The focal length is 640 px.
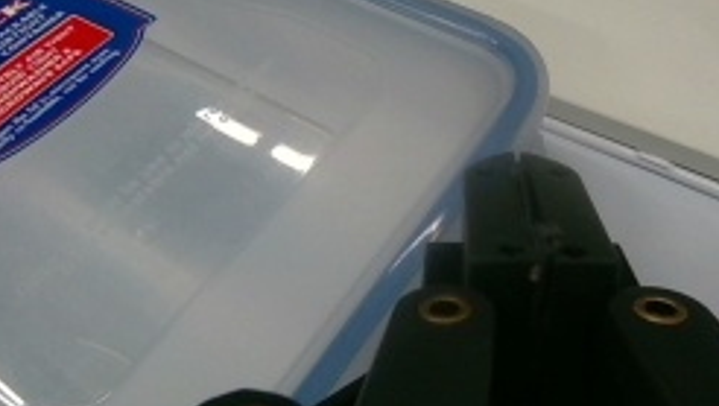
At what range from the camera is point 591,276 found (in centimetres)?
7.6

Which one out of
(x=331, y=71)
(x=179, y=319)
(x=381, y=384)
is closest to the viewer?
(x=381, y=384)

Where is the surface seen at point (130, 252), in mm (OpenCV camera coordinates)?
(-63, 14, 189)

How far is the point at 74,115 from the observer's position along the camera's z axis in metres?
0.215

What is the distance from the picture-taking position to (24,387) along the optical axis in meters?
0.172

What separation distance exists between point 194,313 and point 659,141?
0.449ft

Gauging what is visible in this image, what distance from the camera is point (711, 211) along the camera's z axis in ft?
0.550

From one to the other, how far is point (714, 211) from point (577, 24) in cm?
7.5

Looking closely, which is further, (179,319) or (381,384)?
(179,319)

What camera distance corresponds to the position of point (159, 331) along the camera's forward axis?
0.175 meters

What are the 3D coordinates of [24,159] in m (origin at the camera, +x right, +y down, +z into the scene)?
(-0.100, -0.014, 0.209)

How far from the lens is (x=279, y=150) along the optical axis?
0.647 feet

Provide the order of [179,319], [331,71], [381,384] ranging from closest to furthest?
[381,384] < [179,319] < [331,71]

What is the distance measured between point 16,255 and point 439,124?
0.411 ft

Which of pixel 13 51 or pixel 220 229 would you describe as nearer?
pixel 220 229

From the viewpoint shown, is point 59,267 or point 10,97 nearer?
point 59,267

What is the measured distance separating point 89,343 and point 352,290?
69 mm

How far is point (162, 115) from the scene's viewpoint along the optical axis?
210mm

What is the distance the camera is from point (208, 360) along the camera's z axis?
168mm

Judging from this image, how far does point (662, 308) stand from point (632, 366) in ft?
0.037

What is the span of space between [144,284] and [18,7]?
12.4 centimetres

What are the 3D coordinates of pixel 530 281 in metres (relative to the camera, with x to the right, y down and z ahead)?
(0.021, 0.010, 0.077)

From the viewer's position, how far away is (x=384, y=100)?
19.7 cm
